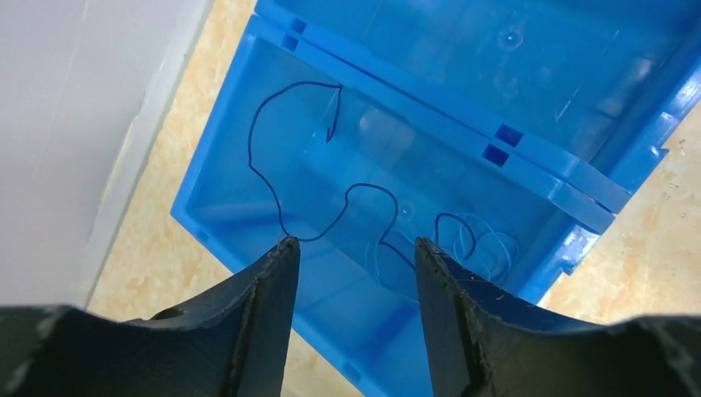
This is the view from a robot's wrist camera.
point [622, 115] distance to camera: 23 cm.
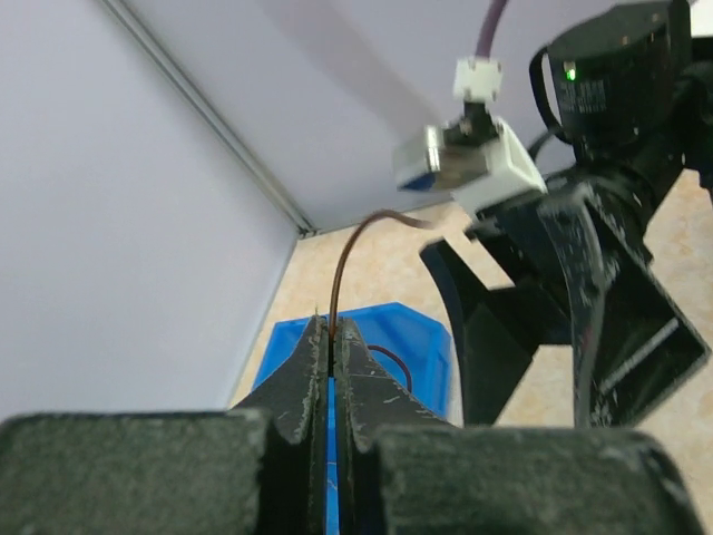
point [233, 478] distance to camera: 3 cm.
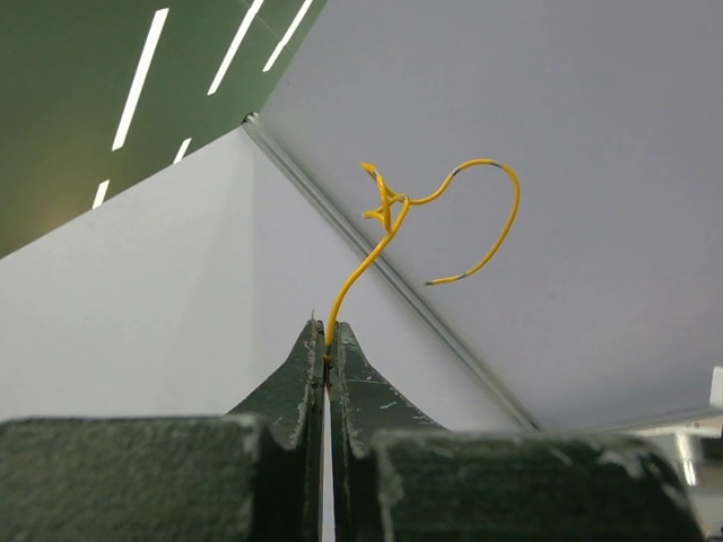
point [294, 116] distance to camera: 99 cm.
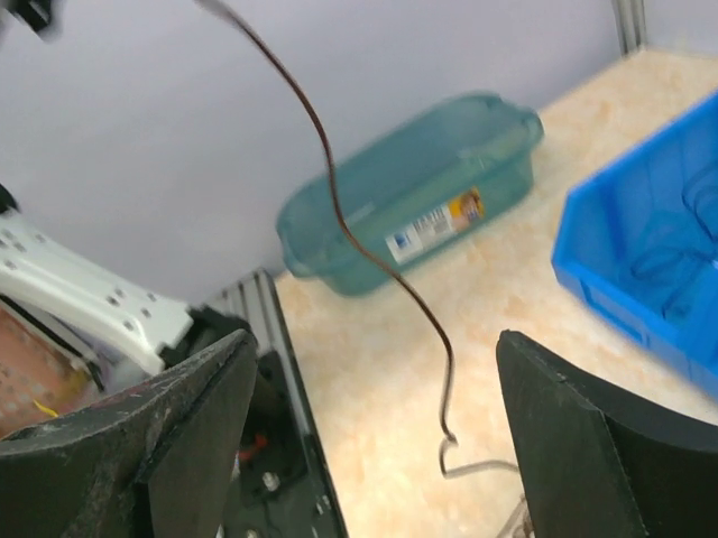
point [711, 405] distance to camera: 34 cm.
